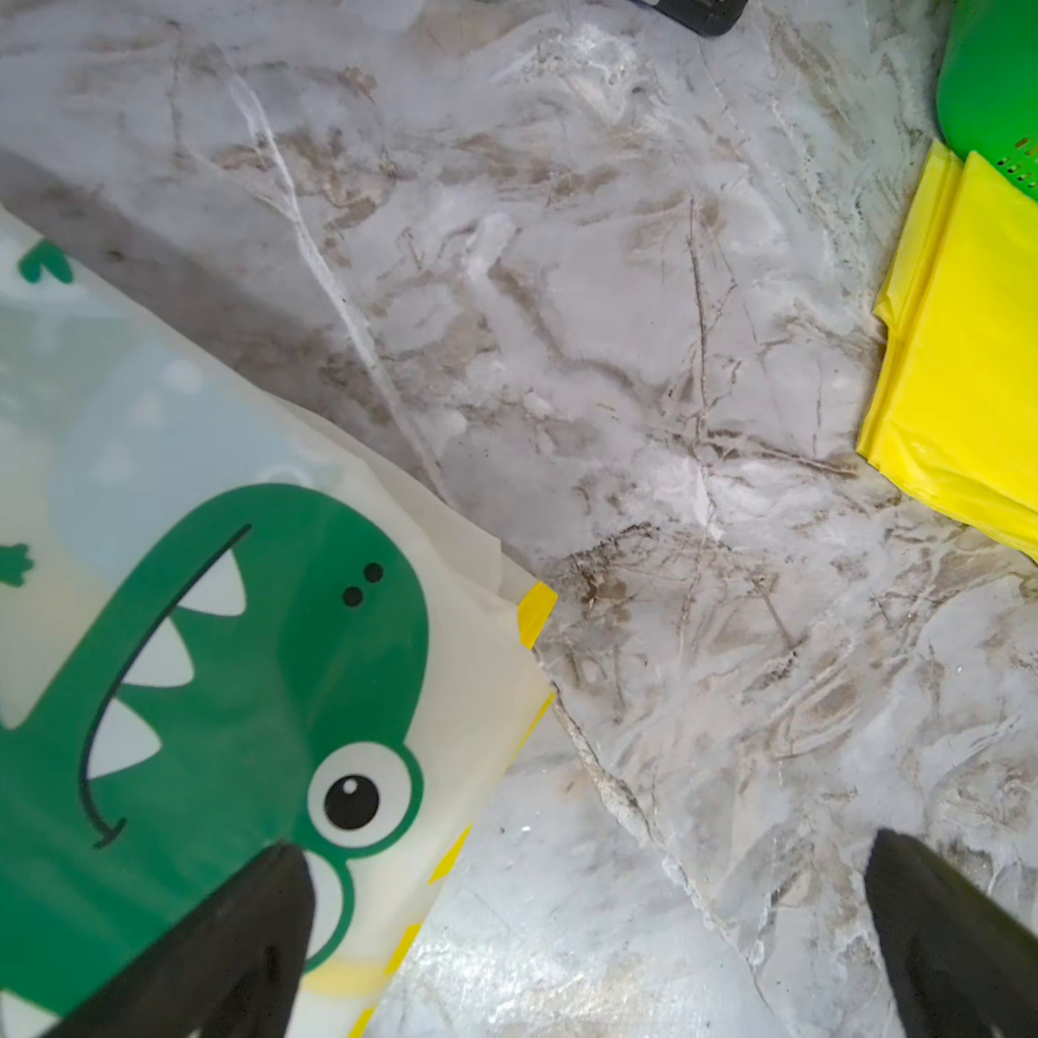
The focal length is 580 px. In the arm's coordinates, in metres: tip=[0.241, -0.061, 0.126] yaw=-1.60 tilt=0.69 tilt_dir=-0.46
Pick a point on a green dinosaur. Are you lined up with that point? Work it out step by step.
Green dinosaur: at (21, 852)
Where the gripper would land if it went straight down: (482, 739)
Gap right in the image: about -0.107 m
Gap up in the image: about -0.009 m
Image right, in the arm's axes = (cos(yaw), sin(yaw)) = (cos(-1.60), sin(-1.60)) = (-0.029, -1.000)
Image up, in the arm's axes = (-sin(yaw), cos(yaw)) = (1.000, -0.029)
Move = gap right * image right + gap up * image up = -0.107 * (-0.029, -1.000) + (-0.009) * (1.000, -0.029) = (-0.006, 0.107) m
Target = tip + move = (0.241, -0.061) + (-0.006, 0.107) = (0.235, 0.046) m
Length of the move = sqrt((-0.006)^2 + 0.107^2) = 0.107 m
Lined up (within 0.02 m)? 0.107 >= 0.02, so no
